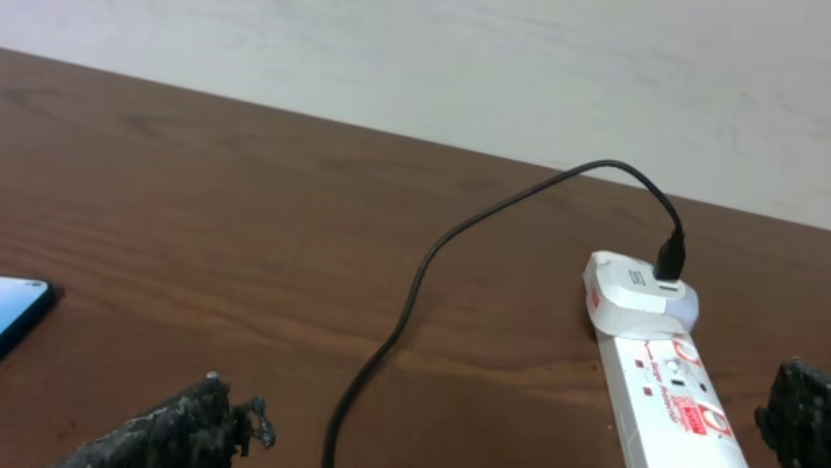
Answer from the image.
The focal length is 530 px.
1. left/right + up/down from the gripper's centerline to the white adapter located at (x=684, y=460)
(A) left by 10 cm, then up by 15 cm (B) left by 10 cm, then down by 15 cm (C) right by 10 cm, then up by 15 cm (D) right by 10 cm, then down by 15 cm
(D) right by 10 cm, then down by 15 cm
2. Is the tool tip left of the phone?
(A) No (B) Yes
(A) No
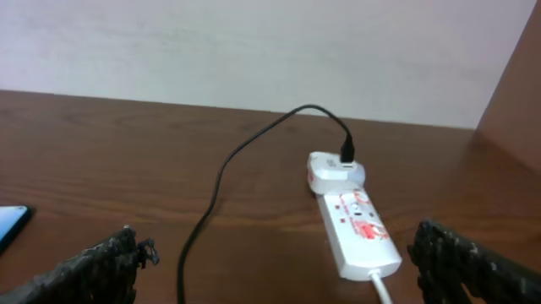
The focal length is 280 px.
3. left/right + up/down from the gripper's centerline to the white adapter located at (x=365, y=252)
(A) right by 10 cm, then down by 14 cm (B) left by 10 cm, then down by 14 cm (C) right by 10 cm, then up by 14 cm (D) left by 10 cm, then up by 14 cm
(A) right by 10 cm, then down by 14 cm
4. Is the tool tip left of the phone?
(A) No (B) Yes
(A) No
